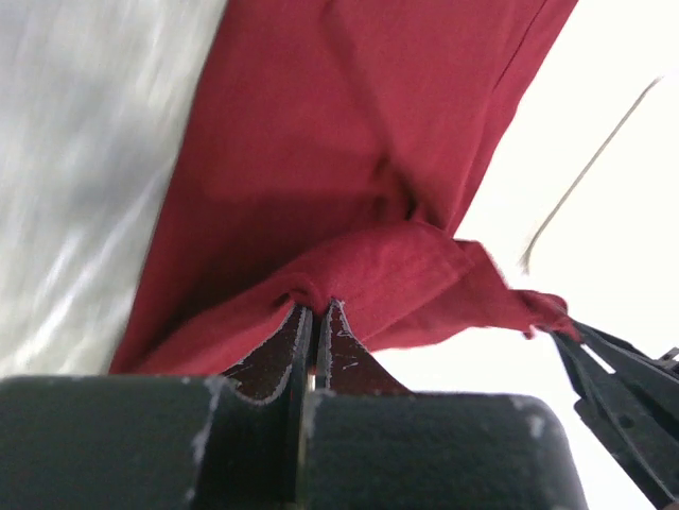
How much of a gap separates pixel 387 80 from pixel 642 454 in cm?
24.0

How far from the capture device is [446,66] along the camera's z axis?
0.23 meters

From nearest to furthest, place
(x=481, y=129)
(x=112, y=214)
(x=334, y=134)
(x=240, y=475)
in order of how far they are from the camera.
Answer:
1. (x=240, y=475)
2. (x=112, y=214)
3. (x=334, y=134)
4. (x=481, y=129)

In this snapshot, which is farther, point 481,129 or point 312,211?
point 481,129

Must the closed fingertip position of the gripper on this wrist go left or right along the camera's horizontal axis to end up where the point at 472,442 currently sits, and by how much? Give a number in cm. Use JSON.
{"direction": "right", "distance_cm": 1.6}

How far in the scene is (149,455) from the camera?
30mm

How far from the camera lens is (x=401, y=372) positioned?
1.646ft

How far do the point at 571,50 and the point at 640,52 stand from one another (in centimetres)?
17.3

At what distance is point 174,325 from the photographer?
22.1 cm

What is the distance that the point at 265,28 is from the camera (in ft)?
0.54

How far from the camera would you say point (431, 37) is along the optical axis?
219 mm

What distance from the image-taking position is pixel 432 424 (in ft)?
0.10

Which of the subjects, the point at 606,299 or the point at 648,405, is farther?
the point at 606,299

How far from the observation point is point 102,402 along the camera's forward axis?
0.107 feet

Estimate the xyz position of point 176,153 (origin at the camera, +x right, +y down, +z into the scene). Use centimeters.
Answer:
(-6.8, -4.4, 17.5)

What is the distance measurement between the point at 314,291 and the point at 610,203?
1.631ft

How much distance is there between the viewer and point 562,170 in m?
0.49

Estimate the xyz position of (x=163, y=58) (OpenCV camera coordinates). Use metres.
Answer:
(-0.064, -0.073, 0.152)

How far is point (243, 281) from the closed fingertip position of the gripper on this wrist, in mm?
98

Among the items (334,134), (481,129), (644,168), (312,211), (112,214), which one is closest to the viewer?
(112,214)

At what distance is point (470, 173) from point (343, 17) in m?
0.18

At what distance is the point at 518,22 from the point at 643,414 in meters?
0.24

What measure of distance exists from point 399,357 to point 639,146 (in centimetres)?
39.0

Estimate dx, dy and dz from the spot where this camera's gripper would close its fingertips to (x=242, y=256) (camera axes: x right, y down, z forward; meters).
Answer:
(-0.046, -0.018, 0.077)

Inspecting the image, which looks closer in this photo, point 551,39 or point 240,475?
point 240,475

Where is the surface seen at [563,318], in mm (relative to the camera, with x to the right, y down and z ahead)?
(143, 38, 261)

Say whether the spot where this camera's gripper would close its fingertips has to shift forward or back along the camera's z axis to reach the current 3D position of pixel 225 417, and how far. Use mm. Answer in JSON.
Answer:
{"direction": "back", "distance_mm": 109}
